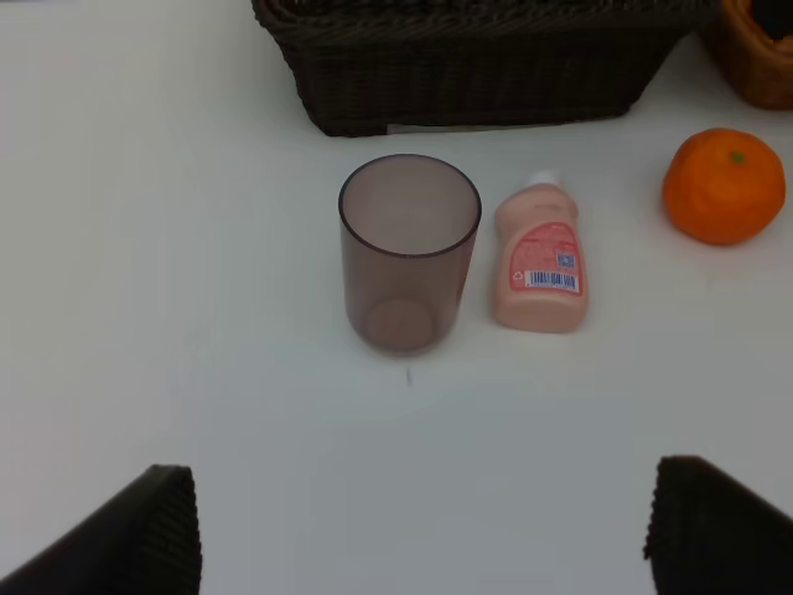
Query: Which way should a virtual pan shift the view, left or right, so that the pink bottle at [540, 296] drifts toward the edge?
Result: left
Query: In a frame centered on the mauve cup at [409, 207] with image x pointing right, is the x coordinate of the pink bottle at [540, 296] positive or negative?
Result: positive
